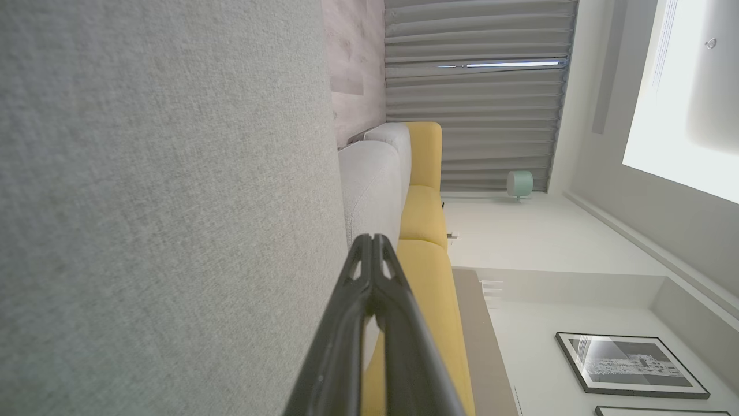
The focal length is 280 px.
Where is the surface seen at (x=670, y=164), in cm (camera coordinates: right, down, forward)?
(240.1, -44.0, 212.7)

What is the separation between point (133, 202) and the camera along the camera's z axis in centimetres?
11.0

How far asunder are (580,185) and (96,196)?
13.216 feet

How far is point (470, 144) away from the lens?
346.1 cm

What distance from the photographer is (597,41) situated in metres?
2.807

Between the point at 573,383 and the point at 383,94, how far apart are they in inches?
117.98

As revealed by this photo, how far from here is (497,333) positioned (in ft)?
5.764

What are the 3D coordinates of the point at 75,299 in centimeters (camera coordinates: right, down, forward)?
(-10.1, 2.7, 9.2)

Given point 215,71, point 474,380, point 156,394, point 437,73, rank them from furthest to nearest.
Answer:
point 437,73 → point 474,380 → point 215,71 → point 156,394

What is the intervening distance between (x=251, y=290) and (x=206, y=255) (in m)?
0.048

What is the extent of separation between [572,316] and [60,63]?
7.873 feet

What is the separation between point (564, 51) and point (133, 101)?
401.2cm

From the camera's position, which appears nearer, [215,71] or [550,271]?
[215,71]

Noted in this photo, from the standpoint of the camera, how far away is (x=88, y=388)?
0.096 meters

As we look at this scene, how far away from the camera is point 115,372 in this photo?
105 mm

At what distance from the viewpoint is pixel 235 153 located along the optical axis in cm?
16.8

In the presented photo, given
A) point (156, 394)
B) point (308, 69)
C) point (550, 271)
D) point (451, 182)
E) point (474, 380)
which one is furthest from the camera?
point (451, 182)

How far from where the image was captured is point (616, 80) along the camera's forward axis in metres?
2.641

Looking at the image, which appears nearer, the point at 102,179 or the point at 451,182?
the point at 102,179

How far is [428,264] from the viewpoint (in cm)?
149.9

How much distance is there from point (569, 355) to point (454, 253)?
0.948 metres

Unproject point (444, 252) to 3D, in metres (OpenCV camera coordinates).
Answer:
(0.456, 0.197, 1.701)

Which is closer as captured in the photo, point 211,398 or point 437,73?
point 211,398
